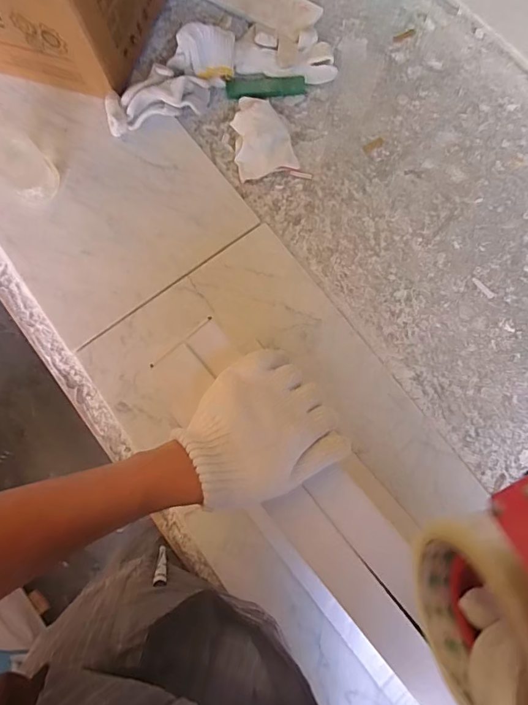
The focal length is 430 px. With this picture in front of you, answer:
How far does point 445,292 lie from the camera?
560 mm

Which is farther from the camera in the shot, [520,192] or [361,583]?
[520,192]

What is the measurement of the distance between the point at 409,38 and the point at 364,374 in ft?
1.75

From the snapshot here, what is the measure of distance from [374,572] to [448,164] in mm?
542

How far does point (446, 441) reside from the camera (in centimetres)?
51.3

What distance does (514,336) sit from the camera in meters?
0.55

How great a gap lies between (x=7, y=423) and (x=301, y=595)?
1.28 metres

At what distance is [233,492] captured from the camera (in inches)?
12.36

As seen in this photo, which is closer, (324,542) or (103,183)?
(324,542)

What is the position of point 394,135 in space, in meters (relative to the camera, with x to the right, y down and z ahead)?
(0.188, -0.312, 0.617)

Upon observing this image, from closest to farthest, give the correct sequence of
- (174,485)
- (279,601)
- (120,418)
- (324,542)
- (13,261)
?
(174,485) → (324,542) → (279,601) → (120,418) → (13,261)

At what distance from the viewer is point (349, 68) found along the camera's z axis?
2.119 feet

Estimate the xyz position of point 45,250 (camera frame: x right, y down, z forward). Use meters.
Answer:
(-0.300, -0.140, 0.589)

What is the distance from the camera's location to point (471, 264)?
56.8 centimetres

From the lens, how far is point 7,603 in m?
1.04

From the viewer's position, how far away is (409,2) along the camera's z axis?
0.67 meters

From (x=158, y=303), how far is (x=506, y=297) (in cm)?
45.2

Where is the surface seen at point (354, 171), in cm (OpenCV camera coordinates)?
(12.9, -25.5, 60.6)

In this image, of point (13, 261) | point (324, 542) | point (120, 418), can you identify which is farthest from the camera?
point (13, 261)

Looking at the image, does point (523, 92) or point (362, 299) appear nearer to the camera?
point (362, 299)

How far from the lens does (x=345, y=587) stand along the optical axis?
33.0 cm

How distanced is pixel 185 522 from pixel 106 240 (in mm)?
384

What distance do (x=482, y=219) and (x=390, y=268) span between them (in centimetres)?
14.7
